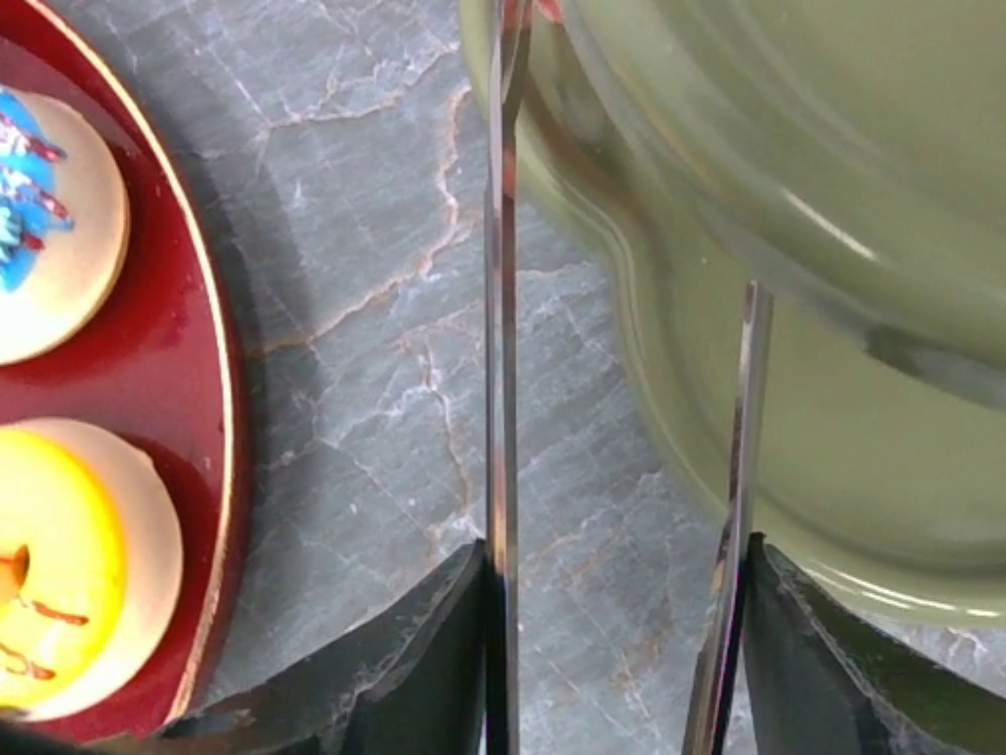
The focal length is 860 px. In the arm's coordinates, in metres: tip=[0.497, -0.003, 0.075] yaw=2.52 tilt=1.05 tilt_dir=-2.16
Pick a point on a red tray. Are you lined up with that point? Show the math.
Red tray: pixel (142, 377)
Where the gripper would land if it went straight down: (634, 574)
Gap right in the image ≈ -0.125 m
Gap up in the image ≈ 0.051 m
Image right, in the arm's axes = (cos(yaw), sin(yaw)) = (cos(2.52), sin(2.52)) = (-0.813, 0.582)
Image up, in the arm's axes = (-sin(yaw), cos(yaw)) = (-0.582, -0.813)
Move = gap right × image right + gap up × image up = -0.125 × (-0.813, 0.582) + 0.051 × (-0.582, -0.813) = (0.072, -0.114) m
New position = tip + move = (0.497, -0.003) + (0.072, -0.114) = (0.569, -0.117) m
Length of the move = √(0.072² + (-0.114)²) = 0.135 m
Lined up (within 0.02 m)? 0.135 ≥ 0.02, so no
